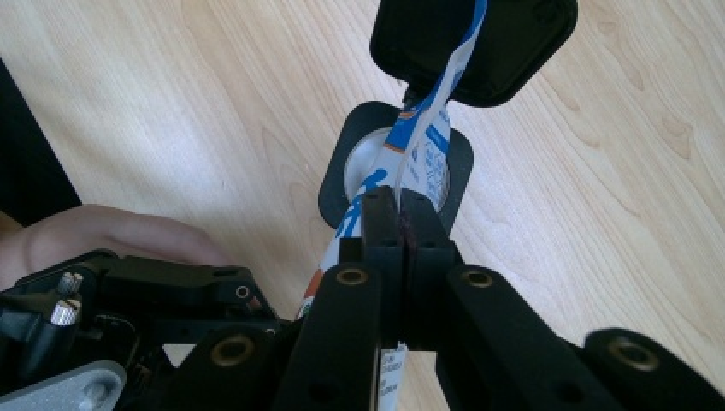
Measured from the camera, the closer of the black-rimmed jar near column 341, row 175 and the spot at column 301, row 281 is the black-rimmed jar near column 341, row 175.
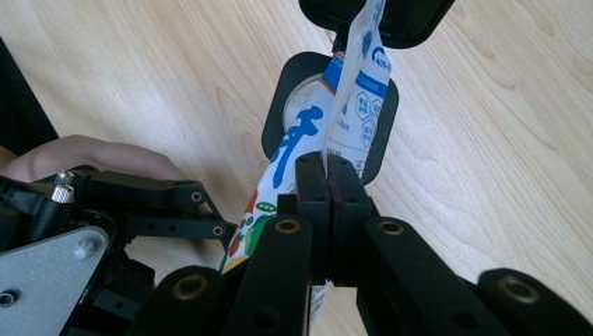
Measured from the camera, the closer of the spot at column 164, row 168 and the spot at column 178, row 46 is the spot at column 164, row 168.
